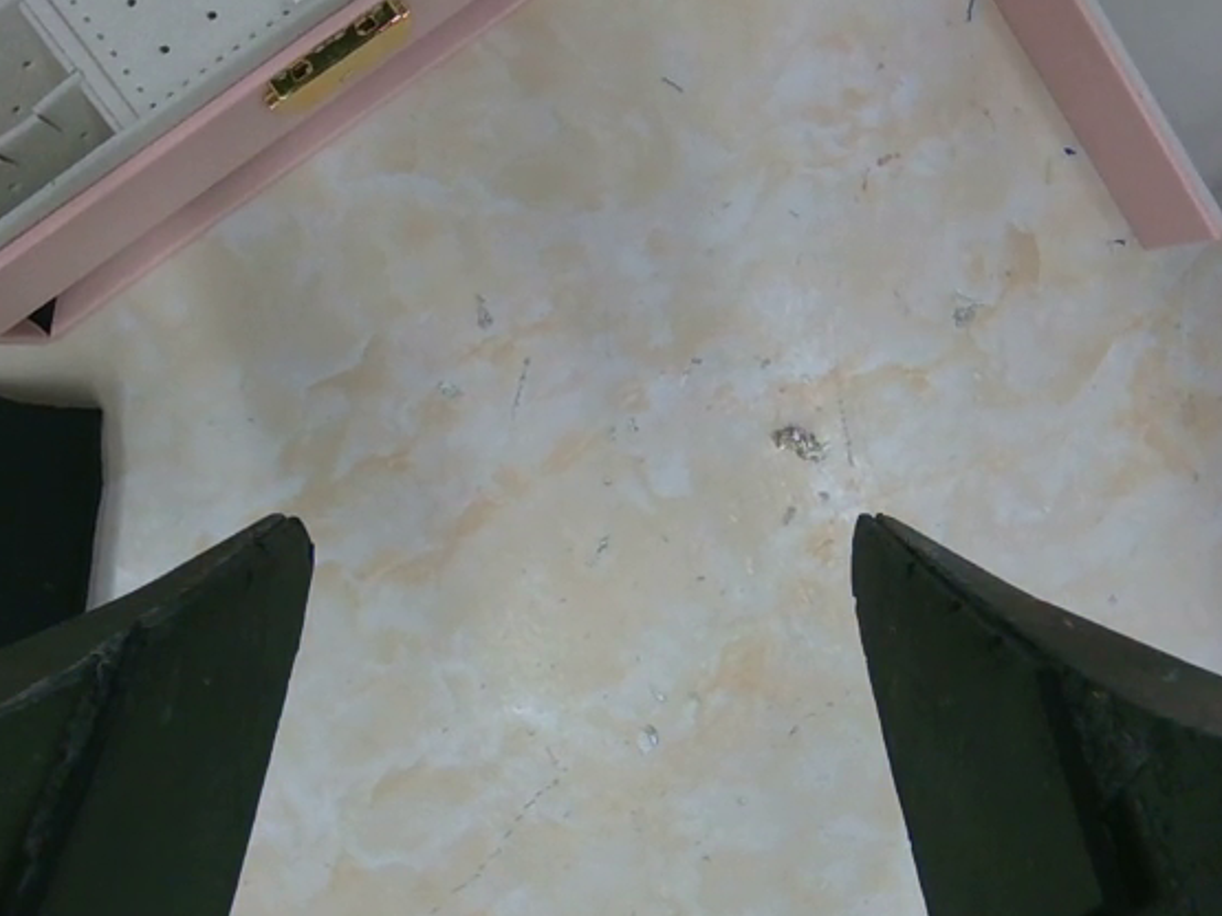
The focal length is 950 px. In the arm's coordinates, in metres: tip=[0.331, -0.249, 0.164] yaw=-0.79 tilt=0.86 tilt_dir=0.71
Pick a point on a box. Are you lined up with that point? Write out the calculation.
Box: pixel (181, 153)
Spot straight below the gripper: (539, 473)
Offset right in the picture ≈ -0.083 m
Offset up in the picture ≈ 0.078 m
Picture right, in the arm's axes = (cos(yaw), sin(yaw)) = (cos(-0.79), sin(-0.79)) = (0.704, -0.710)
Picture up, in the arm's axes = (-sin(yaw), cos(yaw)) = (0.710, 0.704)
Move = offset right × picture right + offset up × picture up = -0.083 × (0.704, -0.710) + 0.078 × (0.710, 0.704) = (-0.003, 0.114) m
Goal = tip + move = (0.331, -0.249) + (-0.003, 0.114) = (0.328, -0.135) m
Distance to move = √((-0.003)² + 0.114²) = 0.114 m
Lined up (within 0.02 m)? 0.114 ≥ 0.02, so no
